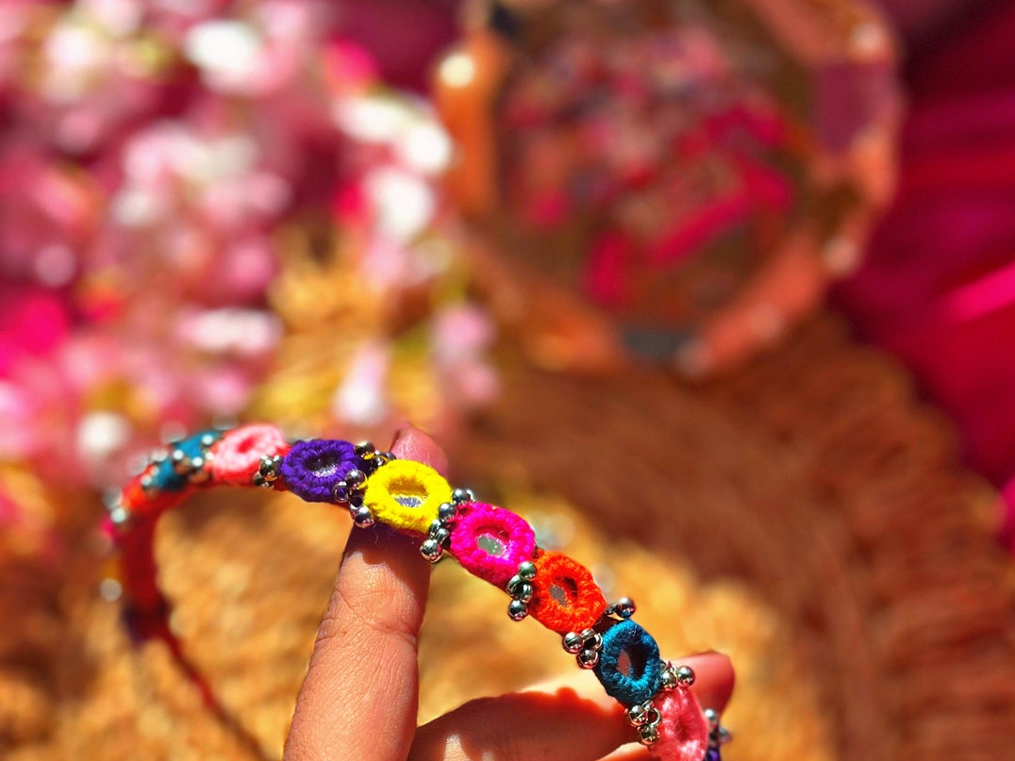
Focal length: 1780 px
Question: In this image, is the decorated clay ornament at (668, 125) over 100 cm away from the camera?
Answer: No.

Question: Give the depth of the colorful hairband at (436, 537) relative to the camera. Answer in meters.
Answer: Approx. 0.340 m.

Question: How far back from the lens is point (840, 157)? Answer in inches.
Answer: Approx. 21.4 in.

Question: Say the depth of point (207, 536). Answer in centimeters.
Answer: Approx. 54.1 cm.

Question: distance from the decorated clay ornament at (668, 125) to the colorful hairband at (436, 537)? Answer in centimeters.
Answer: Approx. 25.0 cm.

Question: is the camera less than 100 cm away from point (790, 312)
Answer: Yes.

